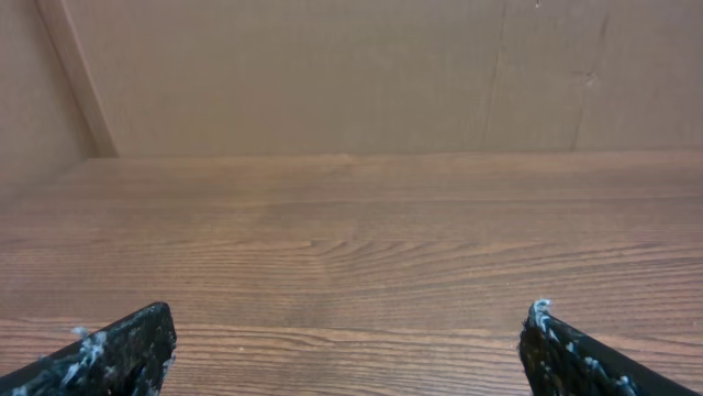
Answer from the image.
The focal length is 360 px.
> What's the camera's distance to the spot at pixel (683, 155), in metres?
0.550 metres
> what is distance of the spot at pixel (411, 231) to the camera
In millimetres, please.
418 millimetres
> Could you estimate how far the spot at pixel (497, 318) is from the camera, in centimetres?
30.2 centimetres
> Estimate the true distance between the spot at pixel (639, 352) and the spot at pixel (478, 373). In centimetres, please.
12.6 centimetres
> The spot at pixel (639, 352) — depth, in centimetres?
26.7 centimetres
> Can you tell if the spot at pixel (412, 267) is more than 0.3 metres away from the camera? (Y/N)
Y
